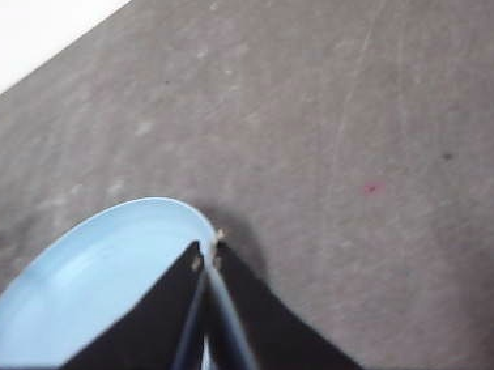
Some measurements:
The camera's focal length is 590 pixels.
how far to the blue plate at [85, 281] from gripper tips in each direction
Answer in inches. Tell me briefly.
3.1 inches left, 5.8 inches down and 8.0 inches forward in the hand's frame.
